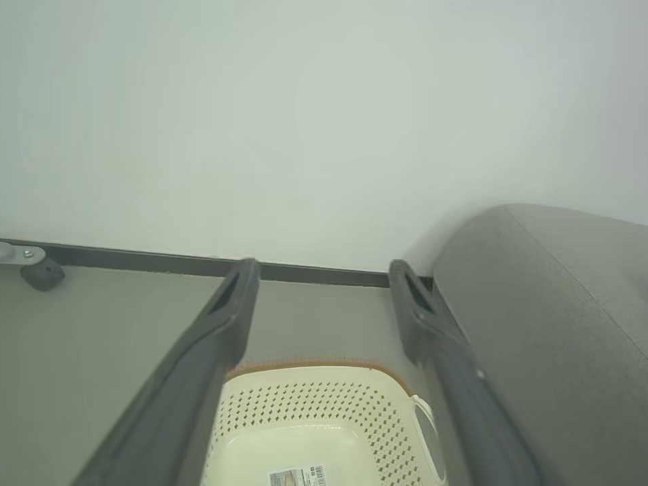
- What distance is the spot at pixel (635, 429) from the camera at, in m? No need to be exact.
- 0.35 m from the camera.
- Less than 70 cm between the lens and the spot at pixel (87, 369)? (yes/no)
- yes
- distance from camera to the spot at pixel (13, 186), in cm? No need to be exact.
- I'd say 50 cm.
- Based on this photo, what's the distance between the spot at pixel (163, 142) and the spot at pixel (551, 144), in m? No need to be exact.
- It comes to 0.70 m.
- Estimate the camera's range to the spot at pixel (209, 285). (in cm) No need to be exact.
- Roughly 67 cm.
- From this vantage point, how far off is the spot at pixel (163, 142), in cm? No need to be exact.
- It's about 51 cm away.
